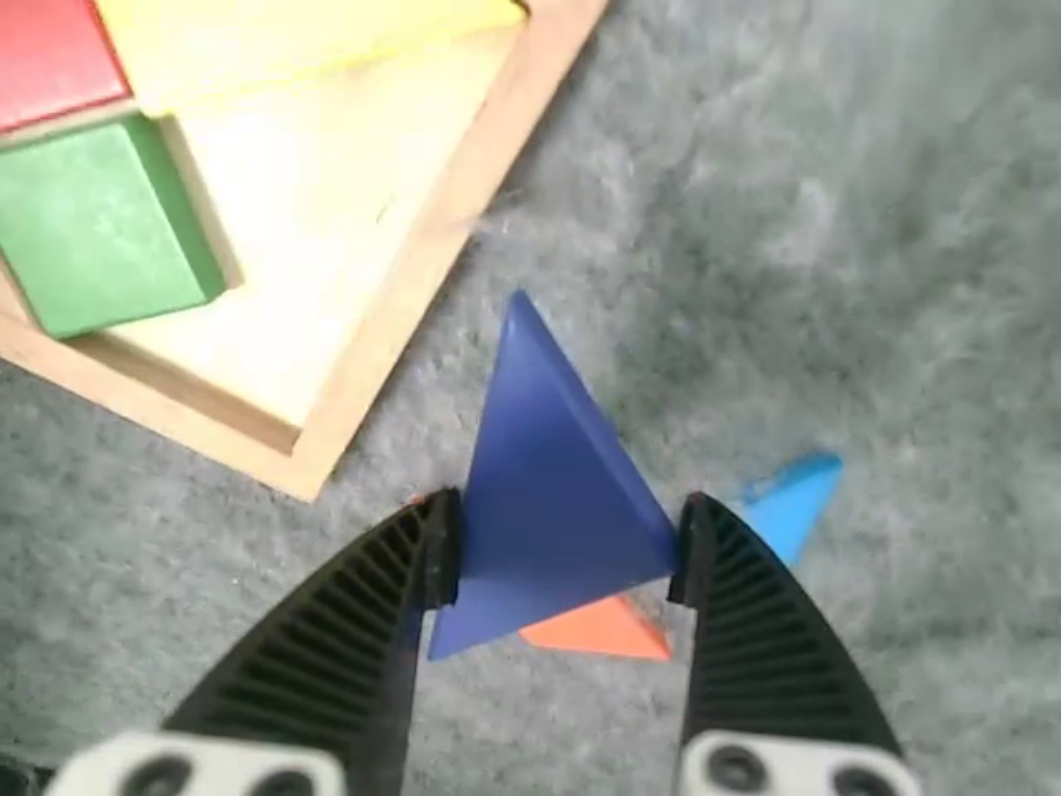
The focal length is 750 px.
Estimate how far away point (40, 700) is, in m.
0.212
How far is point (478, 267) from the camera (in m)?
0.154
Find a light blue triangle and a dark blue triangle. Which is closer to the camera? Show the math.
Light blue triangle: pixel (794, 499), depth ~ 16.7 cm
Dark blue triangle: pixel (547, 499), depth ~ 11.1 cm
Comparison: 11.1 < 16.7
Closer to the camera: dark blue triangle
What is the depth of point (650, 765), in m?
0.218
